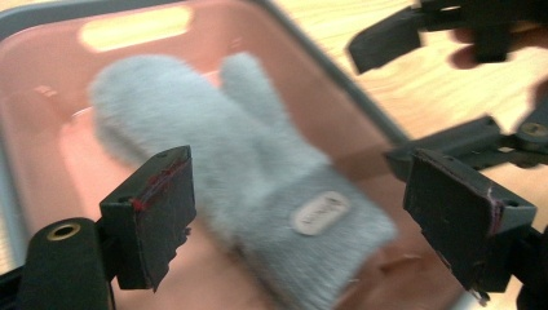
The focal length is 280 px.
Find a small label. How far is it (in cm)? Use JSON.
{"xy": [322, 211], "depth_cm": 15.6}
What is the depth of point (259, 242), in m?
0.14
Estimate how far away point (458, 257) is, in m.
0.07
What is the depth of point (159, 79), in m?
0.18
